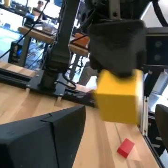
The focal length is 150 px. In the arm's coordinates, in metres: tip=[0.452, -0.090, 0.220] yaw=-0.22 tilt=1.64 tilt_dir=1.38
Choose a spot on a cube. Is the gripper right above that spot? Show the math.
Cube: at (118, 95)
Where the gripper would land: (120, 111)
Gap right in the image: about -0.008 m
Gap up in the image: about -0.006 m, after correcting for the viewing angle (in raw pixels, the point is above the landing spot)
Image right, in the arm's axes = (cos(yaw), sin(yaw)) = (cos(-0.22), sin(-0.22)) = (0.976, -0.218)
Image up, in the arm's axes = (-sin(yaw), cos(yaw)) = (0.218, 0.976)
Move = gap right * image right + gap up * image up = -0.008 * (0.976, -0.218) + (-0.006) * (0.218, 0.976) = (-0.009, -0.004) m
Target = tip + move = (0.452, -0.090) + (-0.009, -0.004) = (0.443, -0.094) m
Distance to move = sqrt((-0.009)^2 + (-0.004)^2) = 0.010 m
Lined up (within 0.02 m)? 0.010 < 0.02, so yes
